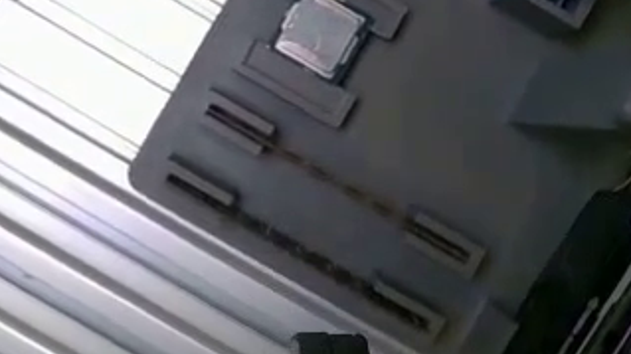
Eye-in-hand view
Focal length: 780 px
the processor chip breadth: 34 millimeters
